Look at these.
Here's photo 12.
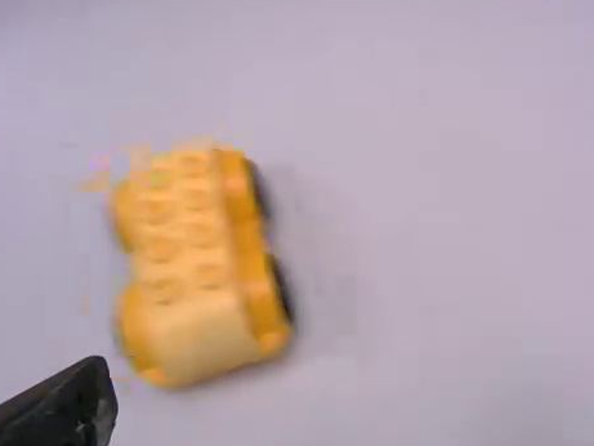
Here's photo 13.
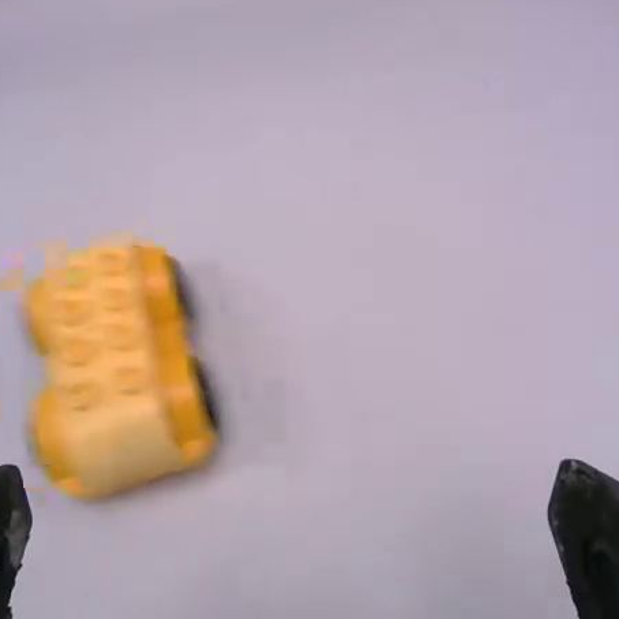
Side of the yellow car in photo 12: left.
